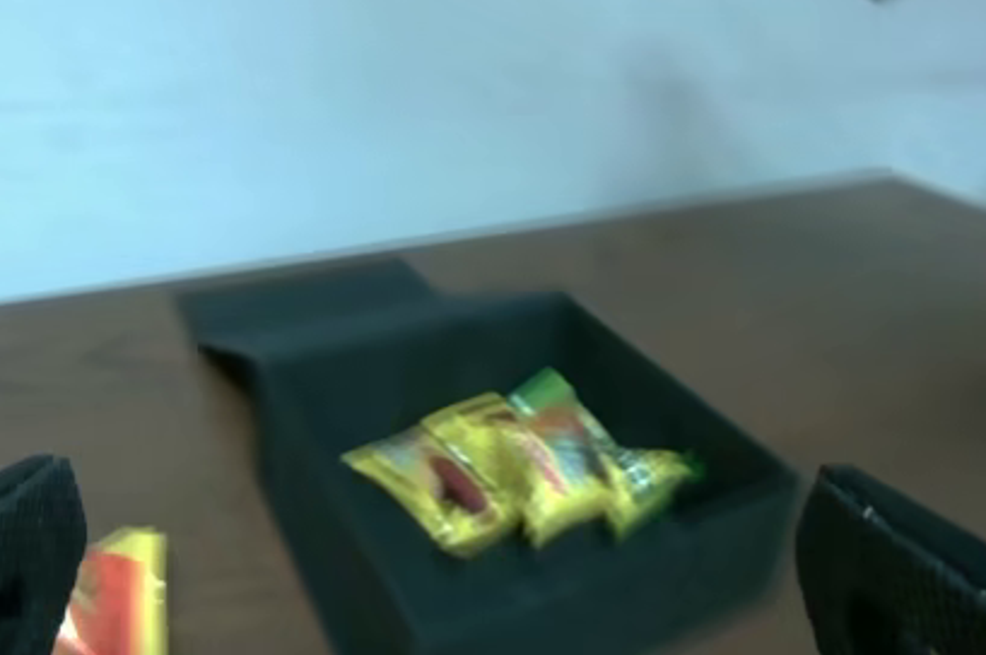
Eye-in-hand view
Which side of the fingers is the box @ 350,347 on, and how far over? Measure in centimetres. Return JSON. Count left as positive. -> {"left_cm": 4.6}
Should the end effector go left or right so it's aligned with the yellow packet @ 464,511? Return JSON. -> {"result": "right"}
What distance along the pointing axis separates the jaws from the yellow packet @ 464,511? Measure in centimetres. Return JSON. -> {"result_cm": 21.6}
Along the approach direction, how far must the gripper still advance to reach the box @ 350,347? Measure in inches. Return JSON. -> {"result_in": 11.1}
